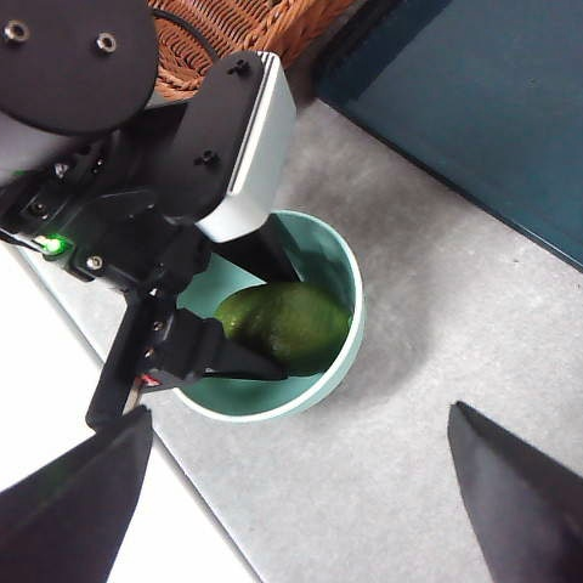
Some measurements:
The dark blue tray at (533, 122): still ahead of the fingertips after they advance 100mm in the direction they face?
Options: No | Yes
Yes

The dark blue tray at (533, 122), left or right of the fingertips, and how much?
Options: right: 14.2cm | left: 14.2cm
right: 14.2cm

